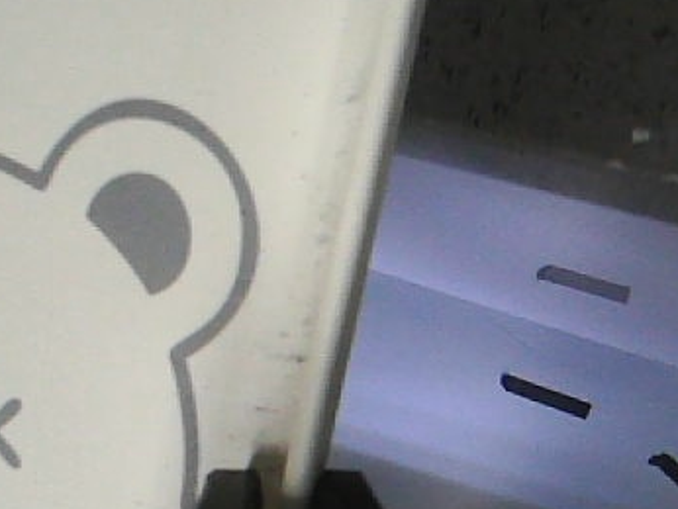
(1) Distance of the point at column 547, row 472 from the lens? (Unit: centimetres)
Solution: 107.2 centimetres.
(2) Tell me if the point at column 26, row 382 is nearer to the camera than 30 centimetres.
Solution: Yes.
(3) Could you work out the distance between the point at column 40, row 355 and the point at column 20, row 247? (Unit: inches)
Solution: 0.6 inches.
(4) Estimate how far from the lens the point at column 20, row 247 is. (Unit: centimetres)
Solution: 13.7 centimetres.
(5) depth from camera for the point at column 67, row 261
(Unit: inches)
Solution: 5.3 inches.
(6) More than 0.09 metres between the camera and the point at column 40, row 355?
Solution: Yes.
